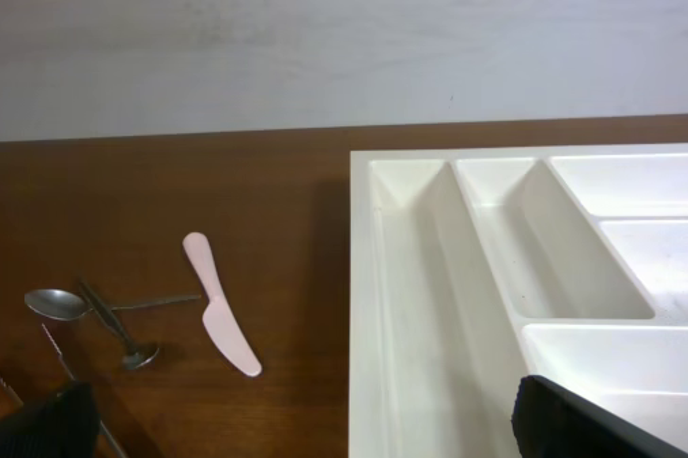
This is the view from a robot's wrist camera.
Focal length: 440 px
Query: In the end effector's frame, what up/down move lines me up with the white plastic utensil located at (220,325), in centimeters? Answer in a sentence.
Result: You'd move 12.2 cm down.
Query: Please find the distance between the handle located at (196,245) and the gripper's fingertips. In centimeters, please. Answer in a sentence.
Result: I estimate 32.5 cm.
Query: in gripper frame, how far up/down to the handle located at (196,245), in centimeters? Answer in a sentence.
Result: The up/down offset of the handle located at (196,245) from the tool axis, in the gripper's own frame, is 10.4 cm down.
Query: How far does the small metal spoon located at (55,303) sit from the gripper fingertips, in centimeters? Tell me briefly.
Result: My estimate: 32.3 cm.
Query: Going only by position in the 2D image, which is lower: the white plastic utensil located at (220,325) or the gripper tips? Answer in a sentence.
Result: In the 2D image, the gripper tips appear lower than the white plastic utensil located at (220,325).
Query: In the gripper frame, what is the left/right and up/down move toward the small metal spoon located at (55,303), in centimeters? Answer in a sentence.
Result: It's 20.2 cm to the left and 12.2 cm down.
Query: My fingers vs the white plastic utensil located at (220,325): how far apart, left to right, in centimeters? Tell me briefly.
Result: Best guess: 6.5 cm to the left.
